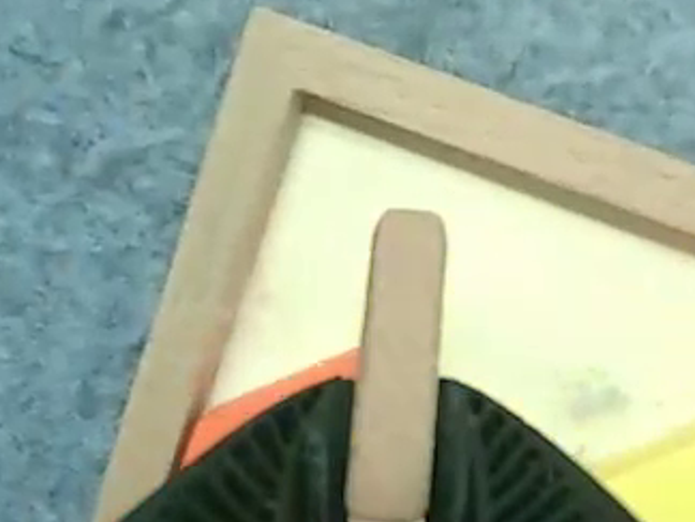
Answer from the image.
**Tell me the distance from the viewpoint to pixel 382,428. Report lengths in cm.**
11.9

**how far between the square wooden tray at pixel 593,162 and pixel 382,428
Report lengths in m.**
0.049

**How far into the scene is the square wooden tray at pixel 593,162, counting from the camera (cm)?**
13.5

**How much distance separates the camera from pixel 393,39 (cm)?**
14.8

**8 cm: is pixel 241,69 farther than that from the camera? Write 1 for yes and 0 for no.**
1

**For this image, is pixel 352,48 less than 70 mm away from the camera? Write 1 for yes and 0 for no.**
0

